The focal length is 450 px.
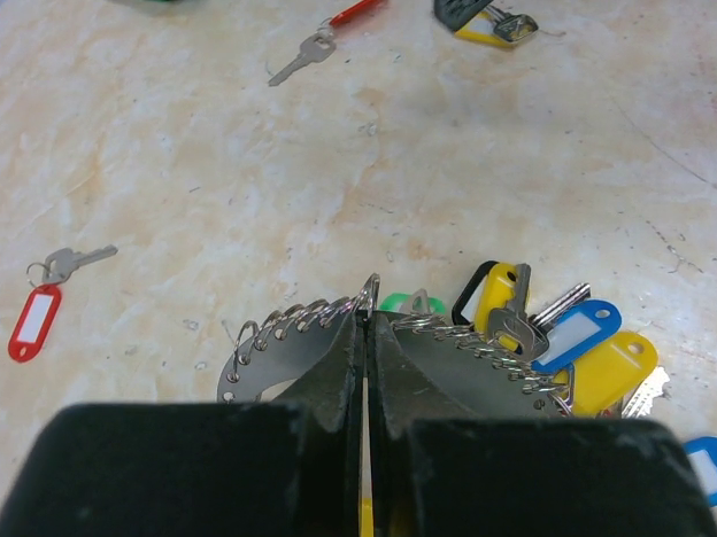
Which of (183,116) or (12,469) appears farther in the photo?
(183,116)

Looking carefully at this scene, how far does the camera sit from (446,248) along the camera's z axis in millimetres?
230

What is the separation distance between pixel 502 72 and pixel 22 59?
0.412 meters

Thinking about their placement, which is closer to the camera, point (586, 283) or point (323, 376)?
point (323, 376)

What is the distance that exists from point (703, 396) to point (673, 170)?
0.357 feet

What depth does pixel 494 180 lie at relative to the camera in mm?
238

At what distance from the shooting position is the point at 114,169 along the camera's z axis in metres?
0.314

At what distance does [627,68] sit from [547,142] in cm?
6.5

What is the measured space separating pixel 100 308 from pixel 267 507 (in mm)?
282

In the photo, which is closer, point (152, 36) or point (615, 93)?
point (615, 93)

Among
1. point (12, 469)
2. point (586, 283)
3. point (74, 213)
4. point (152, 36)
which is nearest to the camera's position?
point (586, 283)

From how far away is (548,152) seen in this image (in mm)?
237

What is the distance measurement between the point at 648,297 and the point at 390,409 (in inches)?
6.76

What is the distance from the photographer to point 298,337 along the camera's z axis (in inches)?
6.06

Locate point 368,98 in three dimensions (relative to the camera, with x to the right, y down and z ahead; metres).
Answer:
(0.006, -0.108, 0.283)

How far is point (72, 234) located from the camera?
299 millimetres

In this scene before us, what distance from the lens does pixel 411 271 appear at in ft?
0.755

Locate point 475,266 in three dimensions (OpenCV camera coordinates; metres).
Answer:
(0.058, -0.001, 0.222)

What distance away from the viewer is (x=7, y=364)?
27.0 cm

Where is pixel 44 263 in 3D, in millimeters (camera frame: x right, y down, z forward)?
(-206, -3, 295)

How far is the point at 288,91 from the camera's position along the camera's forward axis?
11.90 inches

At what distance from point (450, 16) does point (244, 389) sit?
0.159 metres

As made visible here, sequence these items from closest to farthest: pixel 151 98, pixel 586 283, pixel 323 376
pixel 323 376 → pixel 586 283 → pixel 151 98
